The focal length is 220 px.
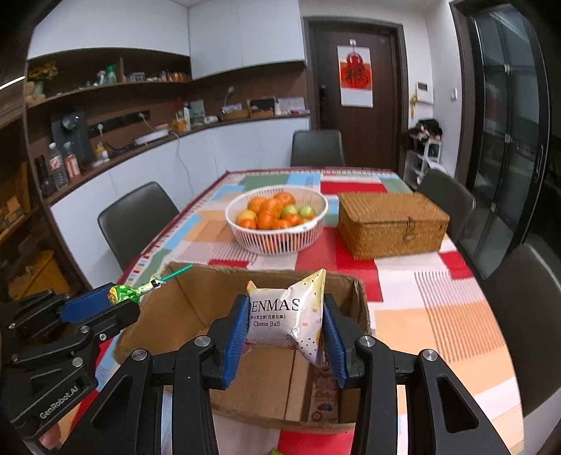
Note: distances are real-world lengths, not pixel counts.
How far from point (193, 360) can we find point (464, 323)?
1.421ft

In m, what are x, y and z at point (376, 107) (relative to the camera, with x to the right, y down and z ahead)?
(0.976, -1.257, 1.869)

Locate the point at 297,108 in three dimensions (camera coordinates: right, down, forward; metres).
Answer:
(0.148, -1.110, 1.820)

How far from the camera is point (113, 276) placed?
0.873 metres

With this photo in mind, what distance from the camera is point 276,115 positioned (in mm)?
1795

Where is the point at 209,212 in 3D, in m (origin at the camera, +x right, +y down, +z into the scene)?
(-0.245, -0.054, 0.728)

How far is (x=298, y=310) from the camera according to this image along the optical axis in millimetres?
102

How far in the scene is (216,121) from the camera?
6.203ft

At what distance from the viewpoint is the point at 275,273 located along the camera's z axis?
0.225 metres

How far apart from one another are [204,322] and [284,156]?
1.741m

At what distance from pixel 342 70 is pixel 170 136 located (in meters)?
1.731

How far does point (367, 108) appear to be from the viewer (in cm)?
189.3

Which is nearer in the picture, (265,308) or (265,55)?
(265,308)

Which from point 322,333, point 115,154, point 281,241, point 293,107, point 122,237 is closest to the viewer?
point 322,333

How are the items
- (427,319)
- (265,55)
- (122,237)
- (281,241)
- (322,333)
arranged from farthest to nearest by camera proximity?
(265,55)
(122,237)
(281,241)
(427,319)
(322,333)

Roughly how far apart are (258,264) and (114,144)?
1536 mm

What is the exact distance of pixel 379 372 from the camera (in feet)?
0.189

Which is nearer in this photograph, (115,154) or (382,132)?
(115,154)

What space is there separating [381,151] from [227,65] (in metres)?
1.764

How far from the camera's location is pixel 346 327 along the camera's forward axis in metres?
0.090

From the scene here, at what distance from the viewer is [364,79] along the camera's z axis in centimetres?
173.3

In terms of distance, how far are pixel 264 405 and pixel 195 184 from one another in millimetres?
1678

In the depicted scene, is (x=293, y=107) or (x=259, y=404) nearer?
(x=259, y=404)
